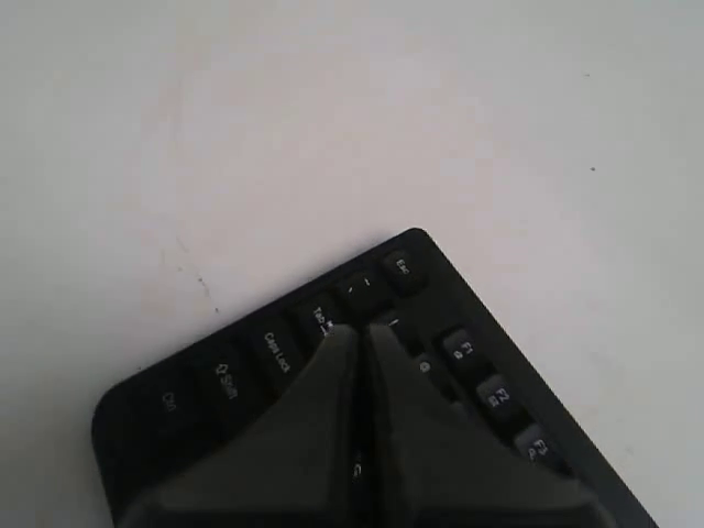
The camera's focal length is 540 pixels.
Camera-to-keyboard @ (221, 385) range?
about 0.180 m

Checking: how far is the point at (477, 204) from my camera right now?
about 0.254 m

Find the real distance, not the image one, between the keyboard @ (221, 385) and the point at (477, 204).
about 0.142 m

